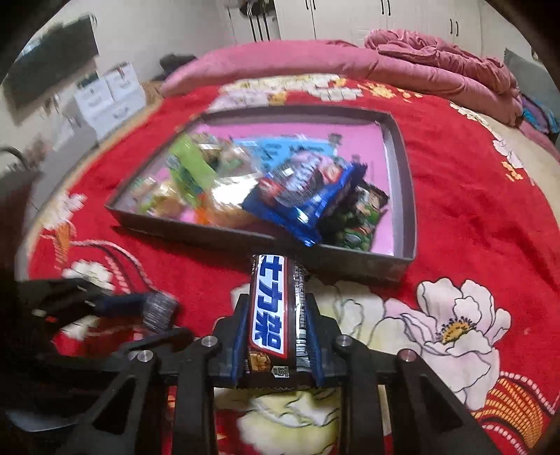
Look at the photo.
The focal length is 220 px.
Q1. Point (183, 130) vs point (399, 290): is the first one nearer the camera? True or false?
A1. False

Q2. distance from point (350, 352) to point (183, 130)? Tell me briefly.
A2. About 35.3cm apart.

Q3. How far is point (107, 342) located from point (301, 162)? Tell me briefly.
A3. It comes to 21.1cm.

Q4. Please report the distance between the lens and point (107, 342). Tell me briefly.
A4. 12.5cm from the camera.

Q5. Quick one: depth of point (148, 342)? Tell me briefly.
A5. It's 10.1cm away.

